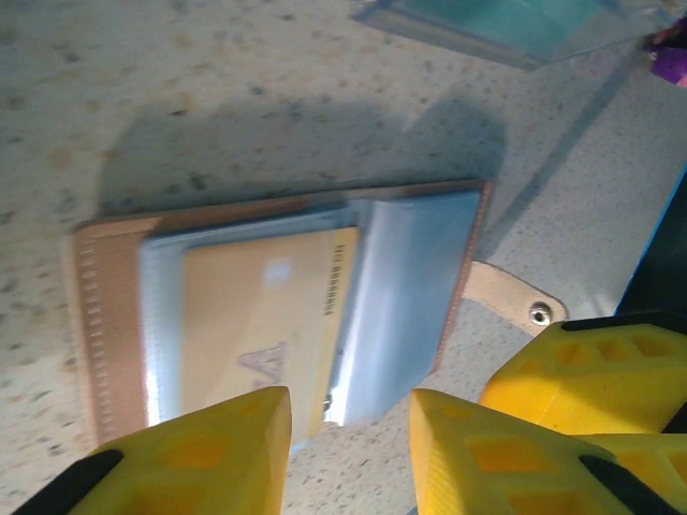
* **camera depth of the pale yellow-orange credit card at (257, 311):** 4 inches
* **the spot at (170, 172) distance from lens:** 4 inches
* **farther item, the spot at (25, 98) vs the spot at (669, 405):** The spot at (669, 405)
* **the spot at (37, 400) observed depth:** 4 inches
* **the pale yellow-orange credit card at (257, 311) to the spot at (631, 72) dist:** 11 inches
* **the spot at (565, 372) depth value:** 5 inches
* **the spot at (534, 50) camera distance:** 7 inches
